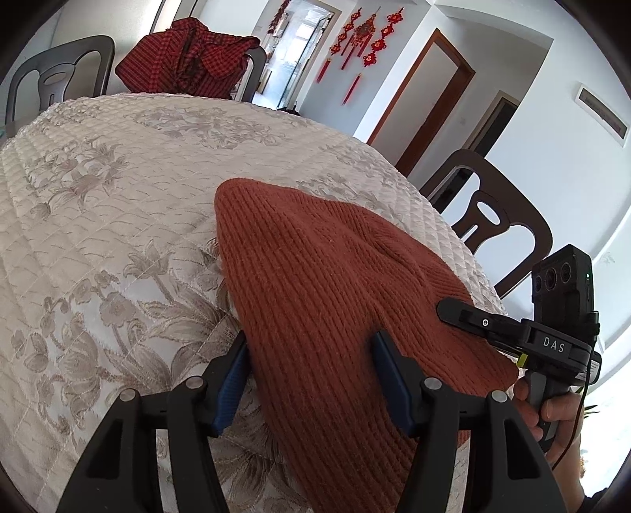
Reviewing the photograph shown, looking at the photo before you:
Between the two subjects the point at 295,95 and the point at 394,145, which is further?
the point at 295,95

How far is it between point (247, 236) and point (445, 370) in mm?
138

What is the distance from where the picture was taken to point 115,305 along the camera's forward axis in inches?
3.87

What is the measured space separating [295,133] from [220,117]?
0.140 metres

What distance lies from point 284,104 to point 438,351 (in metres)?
3.907

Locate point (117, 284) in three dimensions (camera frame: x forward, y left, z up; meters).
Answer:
(0.106, 0.110, -0.008)

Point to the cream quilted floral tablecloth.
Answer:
(99,190)

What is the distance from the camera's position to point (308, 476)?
7.8 cm

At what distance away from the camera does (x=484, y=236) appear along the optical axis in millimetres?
515

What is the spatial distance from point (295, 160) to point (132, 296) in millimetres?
268

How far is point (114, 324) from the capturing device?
0.303ft

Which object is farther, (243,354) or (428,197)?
(428,197)

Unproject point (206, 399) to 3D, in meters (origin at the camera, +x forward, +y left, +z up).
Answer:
(0.068, 0.035, -0.043)

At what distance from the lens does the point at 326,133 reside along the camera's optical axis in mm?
486

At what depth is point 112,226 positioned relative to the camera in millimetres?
126

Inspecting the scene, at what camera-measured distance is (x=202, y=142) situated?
246 mm

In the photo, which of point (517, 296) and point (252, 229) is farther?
point (517, 296)

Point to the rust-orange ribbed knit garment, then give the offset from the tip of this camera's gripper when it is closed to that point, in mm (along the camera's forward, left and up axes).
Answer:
(335, 300), offset (-11, -12, 20)

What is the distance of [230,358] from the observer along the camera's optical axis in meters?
0.091
